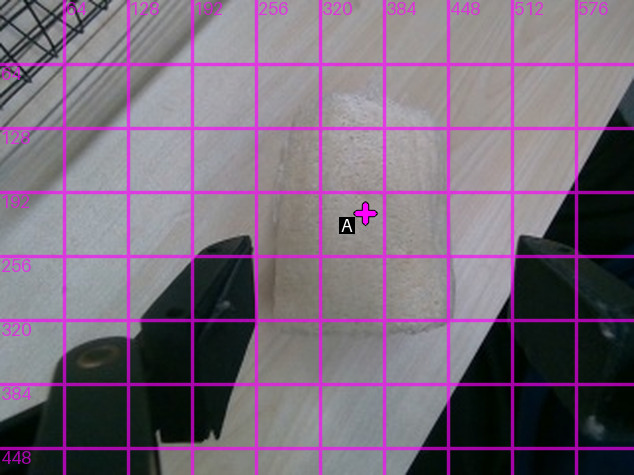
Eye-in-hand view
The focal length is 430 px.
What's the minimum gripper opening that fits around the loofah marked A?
Probably around 5.8 cm.
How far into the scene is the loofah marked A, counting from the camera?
Estimated at 13.4 cm.
